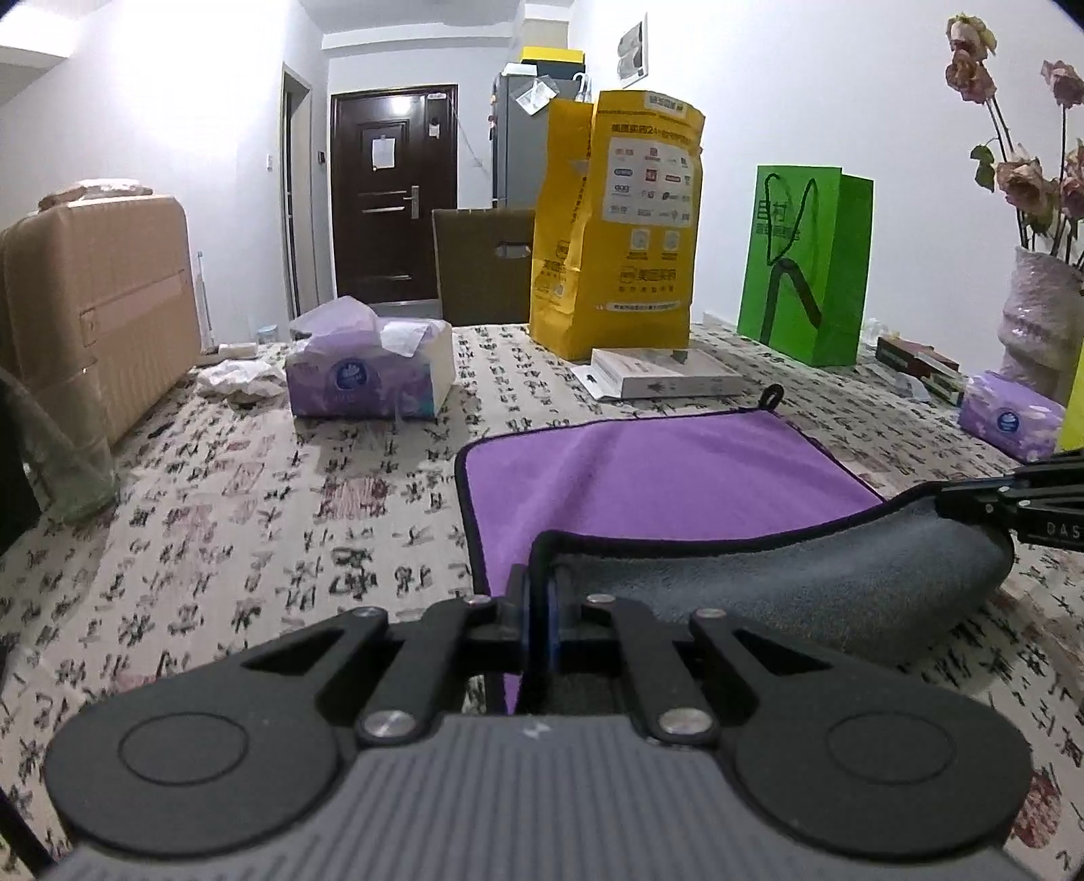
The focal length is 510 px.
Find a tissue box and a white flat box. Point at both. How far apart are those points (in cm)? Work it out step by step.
Tissue box: at (370, 371), depth ≈ 39.5 cm
White flat box: at (659, 381), depth ≈ 46.2 cm
Difference in the image plane ≈ 25.0 cm
Depth difference = 46.2 − 39.5 = 6.7 cm
Distance = √(difference in the image plane² + depth difference²) = √(25.0² + 6.7²) = 25.9 cm
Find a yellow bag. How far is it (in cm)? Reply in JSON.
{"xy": [618, 223], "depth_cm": 49.1}
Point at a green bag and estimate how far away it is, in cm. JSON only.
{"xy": [807, 261], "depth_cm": 57.6}
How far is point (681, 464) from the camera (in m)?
0.348
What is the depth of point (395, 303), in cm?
433.9
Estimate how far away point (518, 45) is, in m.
3.007
